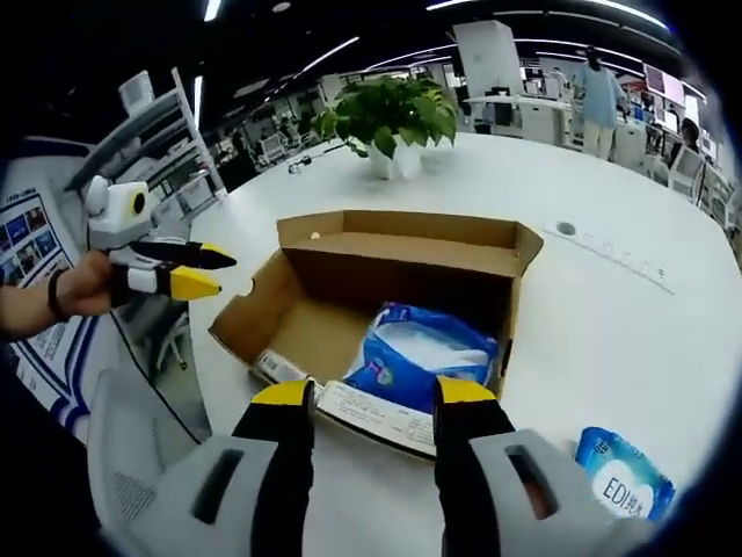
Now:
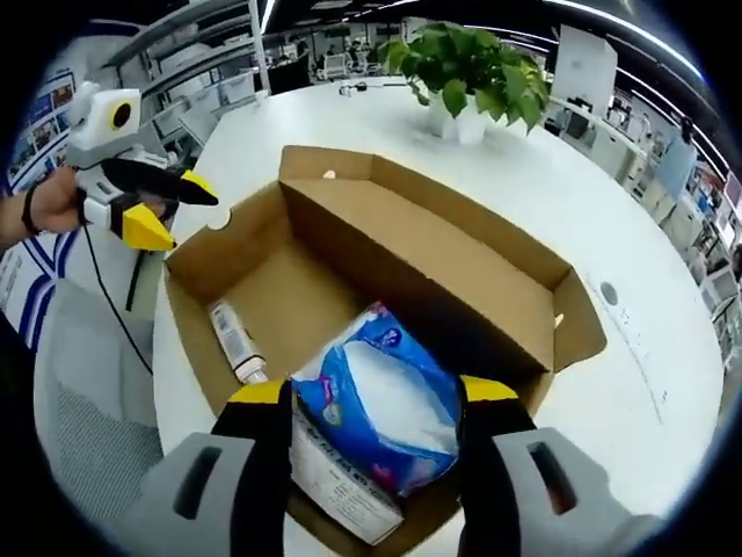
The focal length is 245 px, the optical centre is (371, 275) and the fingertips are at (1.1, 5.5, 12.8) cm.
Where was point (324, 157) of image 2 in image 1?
[306, 223]
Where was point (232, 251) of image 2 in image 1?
[261, 314]
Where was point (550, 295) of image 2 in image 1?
[510, 250]
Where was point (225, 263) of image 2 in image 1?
[257, 328]
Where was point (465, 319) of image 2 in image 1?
[447, 277]
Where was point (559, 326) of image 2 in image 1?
[518, 259]
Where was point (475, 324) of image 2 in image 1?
[455, 276]
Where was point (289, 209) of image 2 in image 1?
[296, 271]
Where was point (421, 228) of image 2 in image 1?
[397, 244]
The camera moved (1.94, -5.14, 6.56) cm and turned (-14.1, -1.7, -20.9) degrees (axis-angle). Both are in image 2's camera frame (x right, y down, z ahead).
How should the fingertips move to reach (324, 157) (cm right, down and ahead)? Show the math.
In image 1: (306, 223)
Lens distortion: too large to triangulate
Depth by eye ≈ 26.3 cm
Right of the camera ≈ -5.7 cm
Down from the camera ≈ -14.0 cm
From the fingertips = (right, down, depth) − fingertips = (-5.7, -14.0, 26.3) − (1.1, 5.5, 12.8) = (-6.8, -19.5, 13.5) cm
Would the fingertips close on that exact spot? no
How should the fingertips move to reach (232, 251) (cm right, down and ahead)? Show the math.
In image 1: (261, 314)
Lens distortion: too large to triangulate
Depth by eye ≈ 23.0 cm
Right of the camera ≈ -14.8 cm
Down from the camera ≈ -2.6 cm
From the fingertips = (right, down, depth) − fingertips = (-14.8, -2.6, 23.0) − (1.1, 5.5, 12.8) = (-15.9, -8.1, 10.2) cm
Would the fingertips close on that exact spot? no
